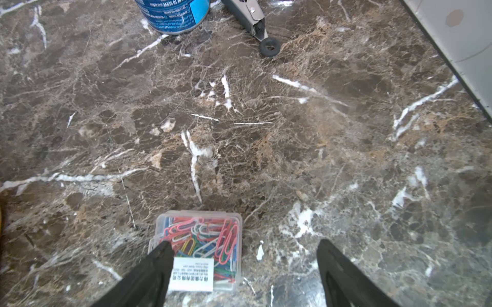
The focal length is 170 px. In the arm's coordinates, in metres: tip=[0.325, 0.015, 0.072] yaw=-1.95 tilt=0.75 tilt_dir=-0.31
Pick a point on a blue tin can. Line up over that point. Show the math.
Blue tin can: pixel (173, 16)
Spot straight below the gripper: (250, 233)
Gap right in the image ~ -0.084 m
Gap up in the image ~ 0.209 m
Image right, in the arm's axes = (cos(yaw), sin(yaw)) = (cos(-1.95), sin(-1.95)) = (-0.370, -0.929)
Image up, in the arm's axes = (-sin(yaw), cos(yaw)) = (0.929, -0.370)
Move = gap right * image right + gap up * image up = -0.084 * (-0.370, -0.929) + 0.209 * (0.929, -0.370) = (0.225, 0.001) m
New position = tip + move = (0.325, 0.015) + (0.225, 0.001) = (0.550, 0.016) m
Distance to move = sqrt(0.225**2 + 0.001**2) = 0.225 m
Already lined up (within 0.02 m)? 0.225 >= 0.02, so no
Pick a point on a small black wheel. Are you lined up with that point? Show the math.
Small black wheel: pixel (270, 45)
Spot straight below the gripper: (250, 233)
Gap right in the image ~ 0.023 m
Gap up in the image ~ 0.187 m
Image right, in the arm's axes = (cos(yaw), sin(yaw)) = (cos(-1.95), sin(-1.95)) = (-0.370, -0.929)
Image up, in the arm's axes = (-sin(yaw), cos(yaw)) = (0.929, -0.370)
Move = gap right * image right + gap up * image up = 0.023 * (-0.370, -0.929) + 0.187 * (0.929, -0.370) = (0.165, -0.091) m
New position = tip + move = (0.325, 0.015) + (0.165, -0.091) = (0.490, -0.076) m
Distance to move = sqrt(0.165**2 + (-0.091)**2) = 0.188 m
Lined up (within 0.02 m)? 0.188 >= 0.02, so no
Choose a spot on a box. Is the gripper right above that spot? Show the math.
Box: pixel (195, 230)
Spot straight below the gripper: (250, 233)
Gap right in the image ~ -0.042 m
Gap up in the image ~ 0.004 m
Image right, in the arm's axes = (cos(yaw), sin(yaw)) = (cos(-1.95), sin(-1.95)) = (-0.370, -0.929)
Image up, in the arm's axes = (-sin(yaw), cos(yaw)) = (0.929, -0.370)
Move = gap right * image right + gap up * image up = -0.042 * (-0.370, -0.929) + 0.004 * (0.929, -0.370) = (0.019, 0.038) m
New position = tip + move = (0.325, 0.015) + (0.019, 0.038) = (0.344, 0.053) m
Distance to move = sqrt(0.019**2 + 0.038**2) = 0.042 m
Lined up (within 0.02 m)? 0.042 >= 0.02, so no
